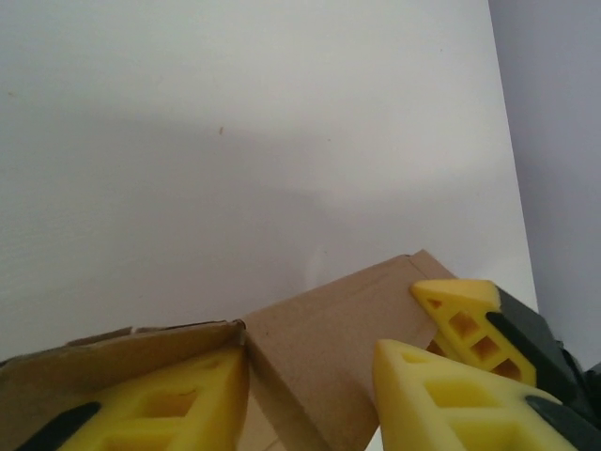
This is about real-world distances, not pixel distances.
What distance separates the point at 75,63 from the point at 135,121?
0.04 meters

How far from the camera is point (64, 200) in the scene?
169 millimetres

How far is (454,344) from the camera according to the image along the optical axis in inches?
5.04

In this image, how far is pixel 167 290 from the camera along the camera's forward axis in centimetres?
20.0

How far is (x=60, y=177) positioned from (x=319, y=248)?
0.18 m

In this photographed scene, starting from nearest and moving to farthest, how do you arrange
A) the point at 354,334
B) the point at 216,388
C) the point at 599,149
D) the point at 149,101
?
the point at 216,388
the point at 354,334
the point at 149,101
the point at 599,149

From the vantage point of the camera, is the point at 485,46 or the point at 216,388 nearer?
the point at 216,388

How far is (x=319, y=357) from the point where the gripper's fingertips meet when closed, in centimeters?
0.5

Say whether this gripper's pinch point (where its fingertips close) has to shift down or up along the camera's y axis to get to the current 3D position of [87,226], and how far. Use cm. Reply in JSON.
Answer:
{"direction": "up", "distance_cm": 3.4}

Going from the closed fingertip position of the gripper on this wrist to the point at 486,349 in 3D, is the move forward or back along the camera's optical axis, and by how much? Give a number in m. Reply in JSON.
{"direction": "forward", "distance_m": 0.032}

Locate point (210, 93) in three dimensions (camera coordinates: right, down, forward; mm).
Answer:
(-54, -81, 227)

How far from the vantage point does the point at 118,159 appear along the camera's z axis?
7.35 inches

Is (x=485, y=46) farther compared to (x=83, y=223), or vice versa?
(x=485, y=46)

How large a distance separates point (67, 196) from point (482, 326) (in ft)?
0.59

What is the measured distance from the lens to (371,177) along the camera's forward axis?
33.7cm

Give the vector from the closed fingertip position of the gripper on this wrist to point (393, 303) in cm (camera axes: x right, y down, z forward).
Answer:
(3.2, -0.7, 3.8)

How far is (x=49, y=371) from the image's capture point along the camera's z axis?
0.200 ft

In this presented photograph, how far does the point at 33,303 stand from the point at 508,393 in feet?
0.59

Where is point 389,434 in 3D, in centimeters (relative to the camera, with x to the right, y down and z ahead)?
(2.0, 4.5, 7.9)

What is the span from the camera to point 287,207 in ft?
0.87

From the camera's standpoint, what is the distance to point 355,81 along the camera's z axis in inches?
13.04

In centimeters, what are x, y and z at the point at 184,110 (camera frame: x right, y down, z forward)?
(-6.6, -6.7, 21.4)

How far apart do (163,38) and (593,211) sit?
640 millimetres

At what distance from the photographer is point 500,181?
57.4 centimetres

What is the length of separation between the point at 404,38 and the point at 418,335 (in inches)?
14.63

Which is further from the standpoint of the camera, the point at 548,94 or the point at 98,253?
the point at 548,94

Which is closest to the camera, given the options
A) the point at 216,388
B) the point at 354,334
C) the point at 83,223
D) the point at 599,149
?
the point at 216,388
